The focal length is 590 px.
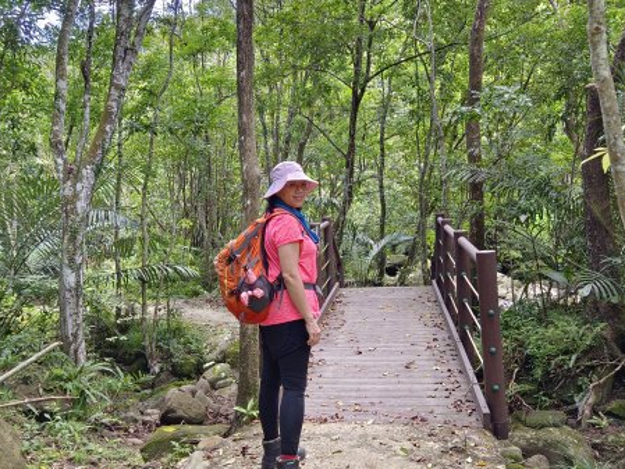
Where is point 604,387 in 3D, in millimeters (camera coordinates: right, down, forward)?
(3083, 1615, 6116)

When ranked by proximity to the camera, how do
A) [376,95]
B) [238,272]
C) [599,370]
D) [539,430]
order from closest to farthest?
[238,272], [539,430], [599,370], [376,95]

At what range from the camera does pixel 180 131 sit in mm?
9701

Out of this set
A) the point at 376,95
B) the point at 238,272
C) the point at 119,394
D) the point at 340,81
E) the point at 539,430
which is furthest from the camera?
the point at 376,95

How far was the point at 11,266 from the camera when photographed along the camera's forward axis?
6.70 metres

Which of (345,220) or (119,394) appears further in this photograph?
(345,220)

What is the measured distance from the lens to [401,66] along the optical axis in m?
11.8

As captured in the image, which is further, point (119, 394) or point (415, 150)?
point (415, 150)

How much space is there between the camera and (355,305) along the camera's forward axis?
7.94 meters

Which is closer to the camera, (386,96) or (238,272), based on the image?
(238,272)

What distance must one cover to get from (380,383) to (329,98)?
27.4 feet

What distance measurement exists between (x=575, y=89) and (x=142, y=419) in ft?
21.5

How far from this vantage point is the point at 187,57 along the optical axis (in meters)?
10.8

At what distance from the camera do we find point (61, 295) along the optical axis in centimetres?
629

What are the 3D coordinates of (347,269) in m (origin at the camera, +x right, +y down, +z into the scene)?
(0.73, 0.73, 12.40)

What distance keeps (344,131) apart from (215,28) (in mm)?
4291

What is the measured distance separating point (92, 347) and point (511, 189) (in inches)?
247

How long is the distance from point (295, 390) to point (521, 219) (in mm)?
5366

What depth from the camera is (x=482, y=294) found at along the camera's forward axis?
14.1 feet

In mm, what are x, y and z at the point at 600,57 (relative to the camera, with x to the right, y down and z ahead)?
(1306, -802, 2629)

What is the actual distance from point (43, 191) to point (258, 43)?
4801 mm

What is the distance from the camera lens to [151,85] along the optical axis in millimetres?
9795

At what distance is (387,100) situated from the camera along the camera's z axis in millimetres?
12609
